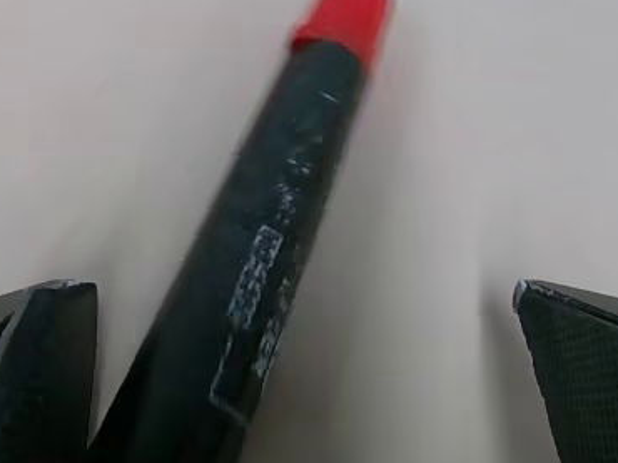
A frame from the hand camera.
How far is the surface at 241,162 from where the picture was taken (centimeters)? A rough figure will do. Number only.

10

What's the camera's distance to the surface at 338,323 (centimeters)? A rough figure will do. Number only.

11

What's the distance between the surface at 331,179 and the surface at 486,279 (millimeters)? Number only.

36

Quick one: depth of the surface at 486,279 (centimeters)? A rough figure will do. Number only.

12

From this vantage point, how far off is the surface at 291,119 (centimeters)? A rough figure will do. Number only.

11

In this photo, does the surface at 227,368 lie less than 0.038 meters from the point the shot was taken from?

No.

